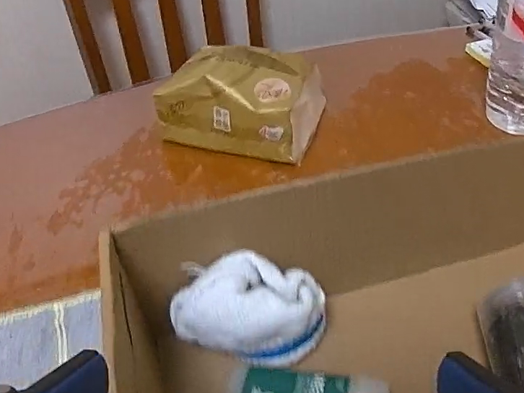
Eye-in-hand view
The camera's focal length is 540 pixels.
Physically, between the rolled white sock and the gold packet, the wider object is the gold packet.
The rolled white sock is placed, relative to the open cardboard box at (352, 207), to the left in this shot.
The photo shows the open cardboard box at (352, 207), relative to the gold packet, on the right.
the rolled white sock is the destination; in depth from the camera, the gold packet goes closer
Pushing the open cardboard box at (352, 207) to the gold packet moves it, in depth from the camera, farther
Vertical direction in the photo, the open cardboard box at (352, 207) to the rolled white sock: down.
